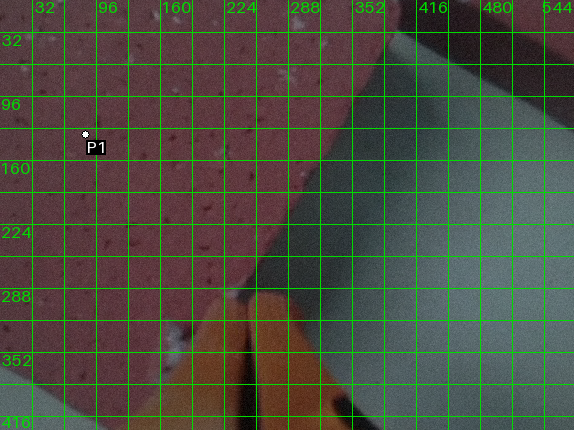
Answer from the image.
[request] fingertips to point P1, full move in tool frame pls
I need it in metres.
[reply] Estimate: 0.037 metres to the left, 0.034 metres up and 0.032 metres forward.
